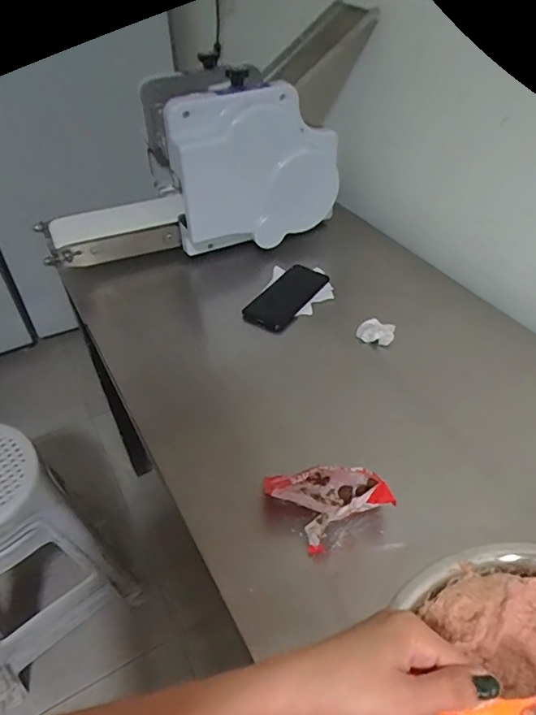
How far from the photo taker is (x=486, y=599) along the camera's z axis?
0.402 meters

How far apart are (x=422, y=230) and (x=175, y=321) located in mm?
537

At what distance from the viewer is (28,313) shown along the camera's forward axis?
1.659 meters

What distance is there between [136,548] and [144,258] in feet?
2.921

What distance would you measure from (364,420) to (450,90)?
62.7 cm

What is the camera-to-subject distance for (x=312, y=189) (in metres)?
0.924

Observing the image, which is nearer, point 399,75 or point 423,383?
point 423,383

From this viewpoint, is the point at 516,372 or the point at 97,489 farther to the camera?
the point at 97,489

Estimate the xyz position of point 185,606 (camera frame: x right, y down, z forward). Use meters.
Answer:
(-0.204, 0.616, 1.242)

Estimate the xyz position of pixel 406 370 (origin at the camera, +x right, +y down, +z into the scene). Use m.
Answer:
(0.212, 0.021, 0.770)

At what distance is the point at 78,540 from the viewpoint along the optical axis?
3.401 feet

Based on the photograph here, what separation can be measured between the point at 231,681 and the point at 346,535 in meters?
0.290

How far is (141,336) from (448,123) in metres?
0.723

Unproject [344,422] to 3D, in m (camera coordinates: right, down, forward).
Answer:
(0.108, 0.092, 0.707)

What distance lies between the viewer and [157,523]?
1458mm

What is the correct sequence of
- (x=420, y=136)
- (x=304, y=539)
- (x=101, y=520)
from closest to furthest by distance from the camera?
(x=304, y=539) < (x=420, y=136) < (x=101, y=520)

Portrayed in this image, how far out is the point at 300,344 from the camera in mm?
786

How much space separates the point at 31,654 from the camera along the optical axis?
3.529 feet

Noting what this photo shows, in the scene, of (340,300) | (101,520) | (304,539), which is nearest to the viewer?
(304,539)

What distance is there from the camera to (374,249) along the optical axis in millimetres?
915

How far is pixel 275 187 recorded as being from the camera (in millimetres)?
884

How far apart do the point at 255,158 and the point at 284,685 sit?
2.521ft

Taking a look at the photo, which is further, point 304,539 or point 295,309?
point 295,309
